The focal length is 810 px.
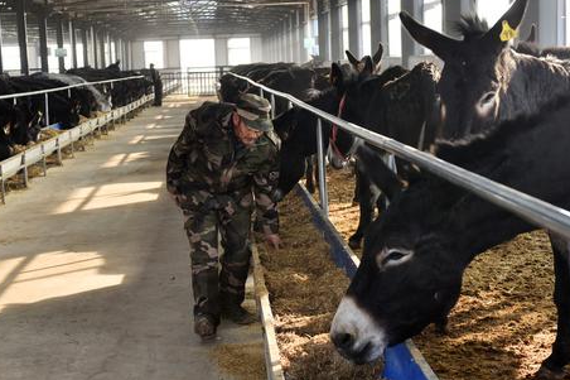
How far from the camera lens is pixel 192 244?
563 cm

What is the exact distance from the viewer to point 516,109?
5.66 m

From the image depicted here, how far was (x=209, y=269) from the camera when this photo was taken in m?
5.56

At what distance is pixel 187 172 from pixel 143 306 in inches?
51.8

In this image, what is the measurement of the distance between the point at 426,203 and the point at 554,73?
2.66 m

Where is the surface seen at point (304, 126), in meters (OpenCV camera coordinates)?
(0.21, -0.69, 8.99)

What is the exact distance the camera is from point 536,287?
6.26 m

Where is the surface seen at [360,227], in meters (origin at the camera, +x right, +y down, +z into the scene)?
(0.70, 0.35, 7.63)

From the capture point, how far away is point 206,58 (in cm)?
7848

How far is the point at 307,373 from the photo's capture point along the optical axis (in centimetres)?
421

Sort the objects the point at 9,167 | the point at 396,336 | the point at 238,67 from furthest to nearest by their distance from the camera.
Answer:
1. the point at 238,67
2. the point at 9,167
3. the point at 396,336

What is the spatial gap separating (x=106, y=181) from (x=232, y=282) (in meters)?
7.90

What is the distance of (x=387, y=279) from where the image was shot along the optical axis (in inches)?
130

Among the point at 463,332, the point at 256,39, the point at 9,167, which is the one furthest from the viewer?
the point at 256,39

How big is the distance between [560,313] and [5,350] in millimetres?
3479

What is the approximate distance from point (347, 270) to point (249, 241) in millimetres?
789

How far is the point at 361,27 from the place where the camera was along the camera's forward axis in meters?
30.3

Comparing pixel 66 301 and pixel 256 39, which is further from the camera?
pixel 256 39

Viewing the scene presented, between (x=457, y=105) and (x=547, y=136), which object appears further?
(x=457, y=105)

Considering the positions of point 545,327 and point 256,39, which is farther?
point 256,39

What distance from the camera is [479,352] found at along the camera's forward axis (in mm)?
4880

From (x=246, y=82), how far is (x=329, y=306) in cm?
1093

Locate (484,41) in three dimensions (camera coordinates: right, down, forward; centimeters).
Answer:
(142, -106, 592)
